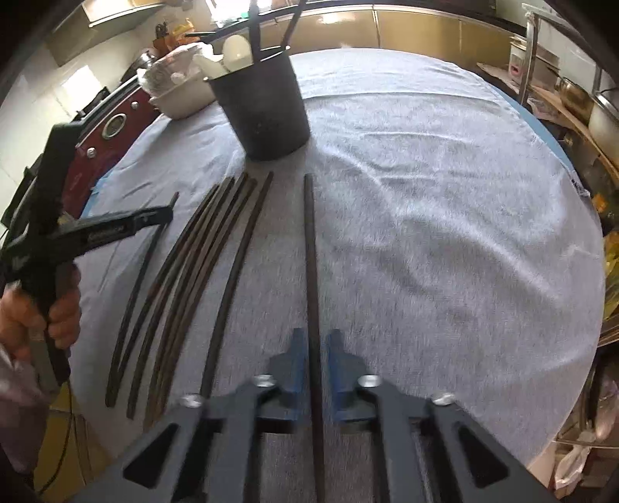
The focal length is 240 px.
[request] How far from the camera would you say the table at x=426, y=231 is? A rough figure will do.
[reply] 0.15 m
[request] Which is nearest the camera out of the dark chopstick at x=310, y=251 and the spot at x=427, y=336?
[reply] the spot at x=427, y=336
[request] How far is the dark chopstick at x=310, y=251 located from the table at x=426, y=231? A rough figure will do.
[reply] 0.08 m
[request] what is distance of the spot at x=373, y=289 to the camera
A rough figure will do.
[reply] 0.14 m
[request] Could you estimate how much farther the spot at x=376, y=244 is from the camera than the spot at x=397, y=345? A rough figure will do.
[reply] 0.03 m
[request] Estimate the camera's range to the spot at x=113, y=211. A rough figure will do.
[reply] 0.28 m
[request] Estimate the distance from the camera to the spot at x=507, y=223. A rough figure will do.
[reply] 0.13 m
